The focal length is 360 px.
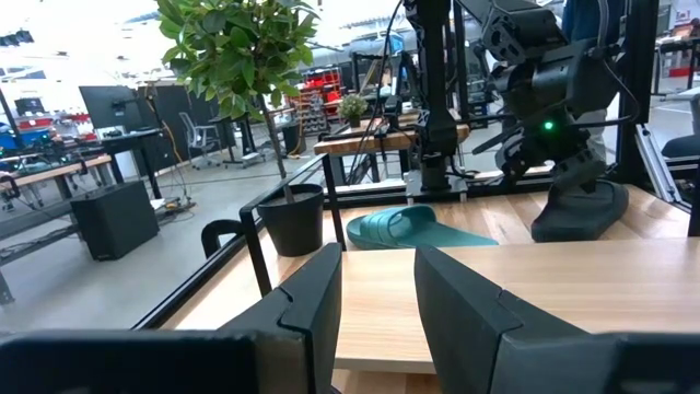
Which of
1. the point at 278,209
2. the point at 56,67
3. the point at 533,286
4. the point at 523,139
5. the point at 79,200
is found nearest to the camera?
the point at 533,286

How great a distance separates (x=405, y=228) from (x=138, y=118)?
14.230ft

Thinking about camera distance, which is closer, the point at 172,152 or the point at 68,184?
the point at 68,184

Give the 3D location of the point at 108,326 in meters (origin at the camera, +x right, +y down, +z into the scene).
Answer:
(-1.490, 0.773, 2.141)

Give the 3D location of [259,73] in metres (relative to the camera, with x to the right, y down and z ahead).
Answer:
(-0.128, -0.174, 0.488)

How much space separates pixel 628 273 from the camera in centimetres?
34.3

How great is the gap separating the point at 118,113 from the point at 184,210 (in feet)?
4.16

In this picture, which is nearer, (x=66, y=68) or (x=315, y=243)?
(x=315, y=243)

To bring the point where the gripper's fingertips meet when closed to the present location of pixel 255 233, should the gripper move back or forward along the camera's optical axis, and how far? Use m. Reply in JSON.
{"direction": "forward", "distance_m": 0.163}

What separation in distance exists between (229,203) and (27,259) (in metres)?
2.00

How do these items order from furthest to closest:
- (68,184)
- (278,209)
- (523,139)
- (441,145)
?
(68,184) > (441,145) > (278,209) > (523,139)

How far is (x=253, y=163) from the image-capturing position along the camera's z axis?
5.63 m

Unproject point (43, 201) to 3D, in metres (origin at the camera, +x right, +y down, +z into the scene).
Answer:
(-2.960, 0.017, 3.350)

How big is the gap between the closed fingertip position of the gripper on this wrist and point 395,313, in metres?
0.25

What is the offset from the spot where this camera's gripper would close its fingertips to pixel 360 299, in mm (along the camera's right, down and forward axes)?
(-2, 86, 267)

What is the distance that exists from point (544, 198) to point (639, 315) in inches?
16.59

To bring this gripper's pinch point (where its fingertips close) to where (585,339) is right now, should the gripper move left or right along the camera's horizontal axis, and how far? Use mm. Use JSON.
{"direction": "right", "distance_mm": 18}

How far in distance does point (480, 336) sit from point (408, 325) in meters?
0.28

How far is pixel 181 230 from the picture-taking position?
12.201 ft

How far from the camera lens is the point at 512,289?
0.35 meters

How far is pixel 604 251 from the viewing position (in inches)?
15.17

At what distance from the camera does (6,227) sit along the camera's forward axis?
2851 millimetres

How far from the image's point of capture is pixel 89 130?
3.73 metres

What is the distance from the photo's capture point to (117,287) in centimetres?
264.4

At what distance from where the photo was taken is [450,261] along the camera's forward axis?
0.09 metres

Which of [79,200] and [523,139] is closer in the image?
[523,139]

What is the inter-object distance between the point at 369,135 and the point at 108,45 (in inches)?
170.28
